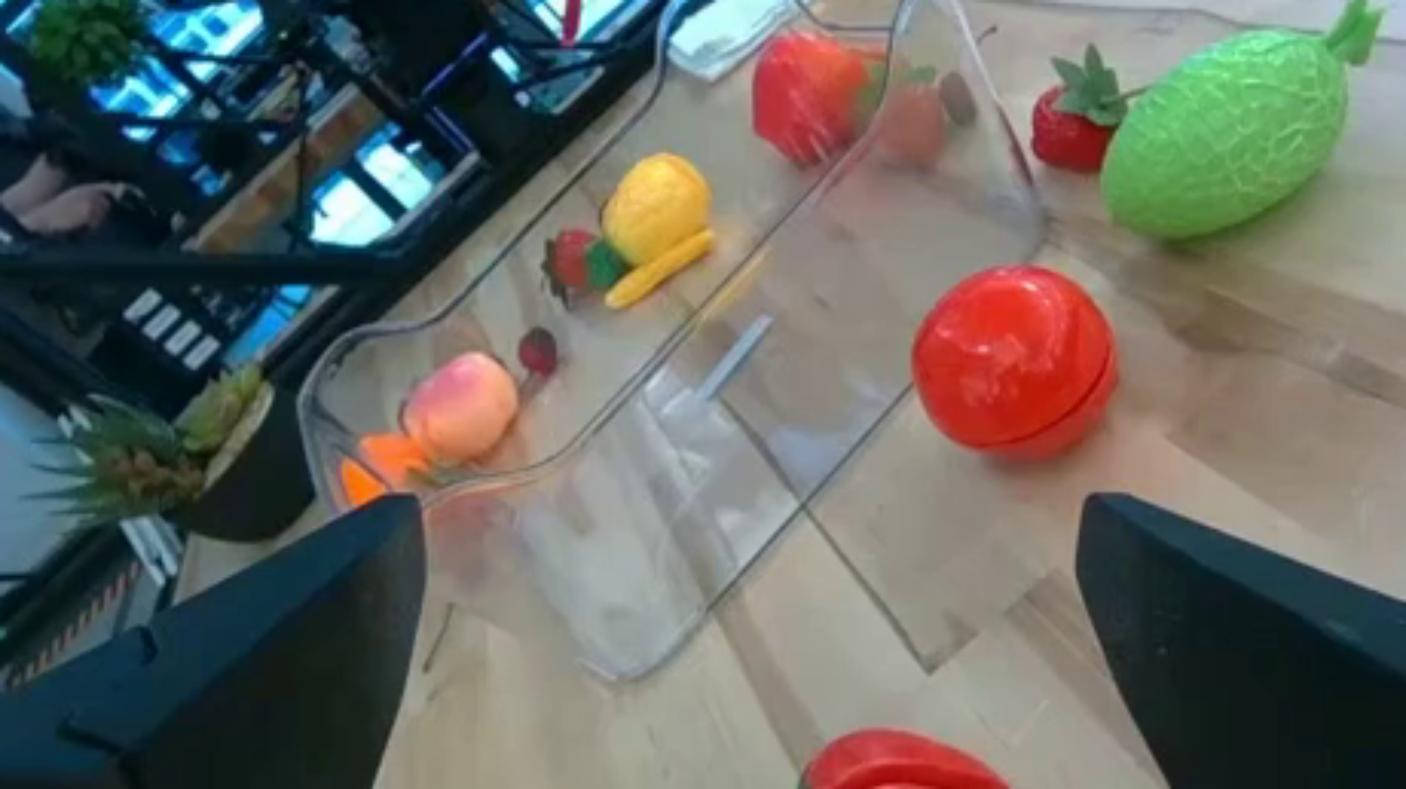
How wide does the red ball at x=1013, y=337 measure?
About 5.3 centimeters, judging by the image.
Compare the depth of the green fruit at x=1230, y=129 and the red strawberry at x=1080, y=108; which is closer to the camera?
Should be the green fruit.
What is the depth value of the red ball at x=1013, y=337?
About 26.2 centimeters.
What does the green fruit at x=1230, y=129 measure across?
Looks like 4.5 centimeters.
